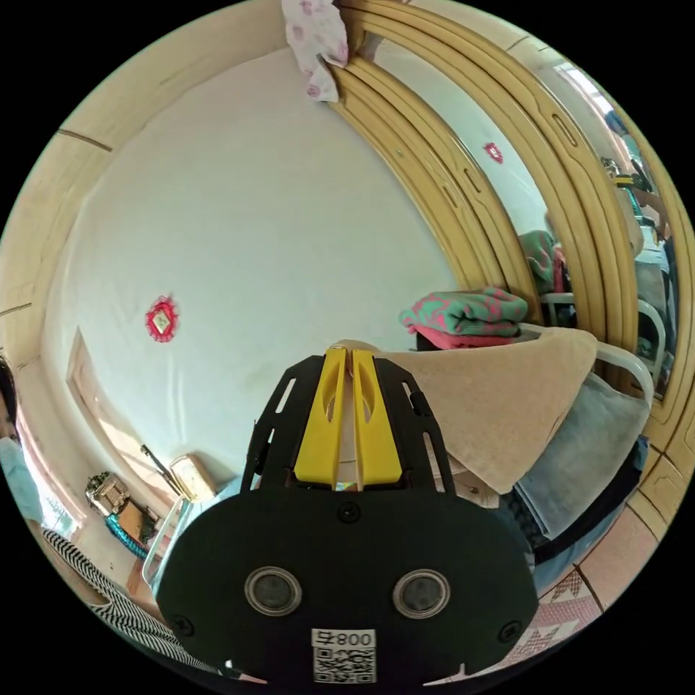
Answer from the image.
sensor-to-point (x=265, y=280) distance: 29.9 in
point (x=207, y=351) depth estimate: 32.2 in
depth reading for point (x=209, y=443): 37.0 in
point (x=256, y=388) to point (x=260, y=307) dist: 14.5 in
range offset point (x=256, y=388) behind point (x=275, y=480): 32.4 in
